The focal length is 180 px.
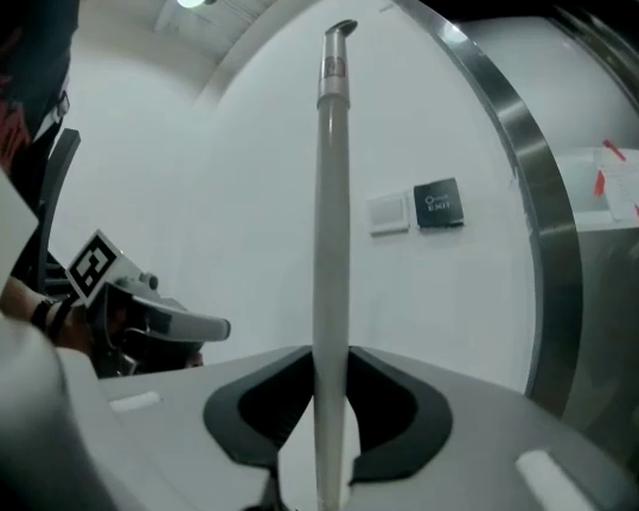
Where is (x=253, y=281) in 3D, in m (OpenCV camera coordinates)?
(-0.261, 0.101, 0.682)

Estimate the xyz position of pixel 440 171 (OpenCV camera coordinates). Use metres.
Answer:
(0.248, -0.178, 0.304)

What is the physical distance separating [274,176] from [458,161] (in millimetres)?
620

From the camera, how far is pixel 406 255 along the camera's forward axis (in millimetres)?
337

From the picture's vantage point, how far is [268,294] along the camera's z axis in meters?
0.609

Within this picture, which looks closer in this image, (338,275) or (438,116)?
(338,275)

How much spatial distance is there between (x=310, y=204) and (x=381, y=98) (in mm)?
388

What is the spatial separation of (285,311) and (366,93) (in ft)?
2.444

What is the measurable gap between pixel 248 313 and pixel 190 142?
279.4 cm

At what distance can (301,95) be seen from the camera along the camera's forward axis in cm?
66.4

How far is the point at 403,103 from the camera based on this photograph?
0.363 metres

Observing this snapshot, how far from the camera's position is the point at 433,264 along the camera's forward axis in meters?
0.301

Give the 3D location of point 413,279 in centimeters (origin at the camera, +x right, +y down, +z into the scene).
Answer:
(18.5, 4.7, 32.3)

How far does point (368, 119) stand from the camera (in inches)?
16.93

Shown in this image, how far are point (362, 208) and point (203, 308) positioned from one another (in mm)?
1172

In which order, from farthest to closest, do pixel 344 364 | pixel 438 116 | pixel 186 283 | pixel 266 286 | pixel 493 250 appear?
pixel 186 283, pixel 266 286, pixel 438 116, pixel 493 250, pixel 344 364

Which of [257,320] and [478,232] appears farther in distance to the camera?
[257,320]

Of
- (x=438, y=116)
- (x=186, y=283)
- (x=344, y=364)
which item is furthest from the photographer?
(x=186, y=283)

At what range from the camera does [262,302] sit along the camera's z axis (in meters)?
0.627

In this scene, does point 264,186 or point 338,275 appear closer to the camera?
point 338,275

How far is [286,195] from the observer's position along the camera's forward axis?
2.000 feet

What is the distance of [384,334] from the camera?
1.126 ft

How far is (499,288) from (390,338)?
231 millimetres
